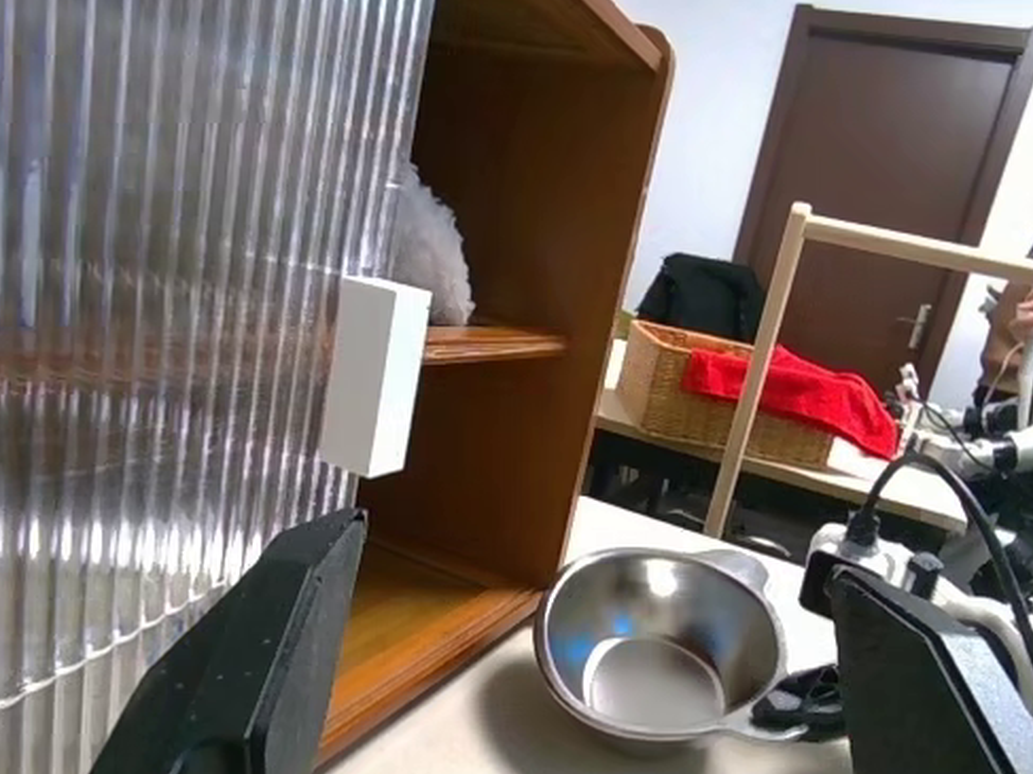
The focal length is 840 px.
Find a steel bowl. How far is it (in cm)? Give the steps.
Pixel: (658, 645)
Opposite edges: (537, 651), (783, 641)
Size in pixels = sqrt((783 - 537)^2 + (651 - 641)^2) = 246 px
Actual size: about 12.9 cm
Distance = focal length * actual size / size in pixels = 840 * 12.9 / 246 = 44.0 cm
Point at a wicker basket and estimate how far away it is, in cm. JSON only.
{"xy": [662, 410], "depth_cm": 115.8}
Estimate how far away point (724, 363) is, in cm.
111.3
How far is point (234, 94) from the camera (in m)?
0.203
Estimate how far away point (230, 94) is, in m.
0.202
